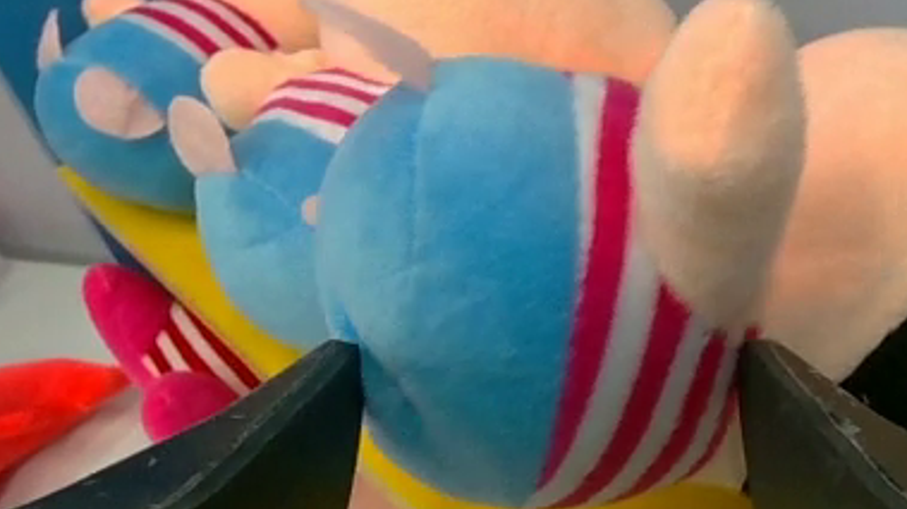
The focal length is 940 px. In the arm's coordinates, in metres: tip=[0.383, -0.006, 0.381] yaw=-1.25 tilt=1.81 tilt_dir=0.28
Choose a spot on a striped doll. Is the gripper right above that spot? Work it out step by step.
Striped doll: at (551, 237)
Where the gripper would land: (550, 359)
Offset right in the image ≈ 0.005 m
Offset up in the image ≈ -0.005 m, ignoring height (the point only appears above the landing spot because of the viewpoint)
Image right, in the arm's axes = (cos(yaw), sin(yaw)) = (cos(-1.25), sin(-1.25)) = (0.315, -0.949)
Image up, in the arm's axes = (-sin(yaw), cos(yaw)) = (0.949, 0.315)
Move = offset right * image right + offset up * image up = 0.005 * (0.315, -0.949) + (-0.005) * (0.949, 0.315) = (-0.003, -0.006) m
Goal = tip + move = (0.383, -0.006) + (-0.003, -0.006) = (0.380, -0.012) m
Distance to move = sqrt((-0.003)^2 + (-0.006)^2) = 0.007 m
Lined up (within 0.02 m)? 0.007 < 0.02, so yes
